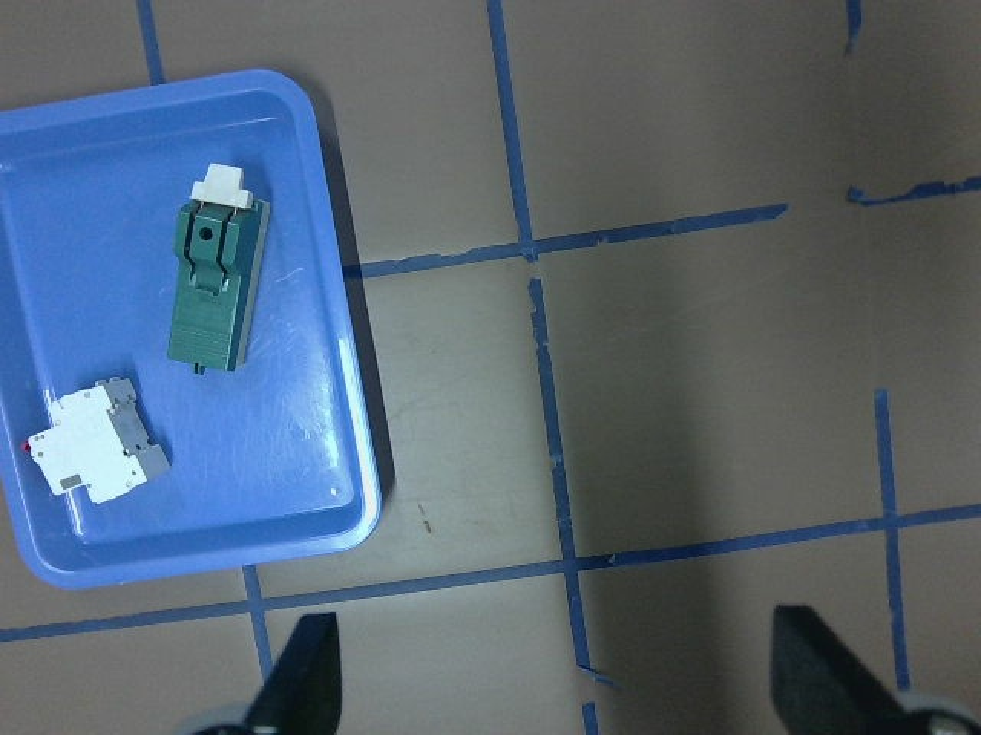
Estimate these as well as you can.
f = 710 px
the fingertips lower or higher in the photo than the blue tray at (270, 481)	Lower.
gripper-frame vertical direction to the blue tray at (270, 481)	Down.
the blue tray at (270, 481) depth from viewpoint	526 mm.
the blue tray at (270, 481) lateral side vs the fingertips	Left.
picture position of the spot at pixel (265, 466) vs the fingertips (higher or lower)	Higher.
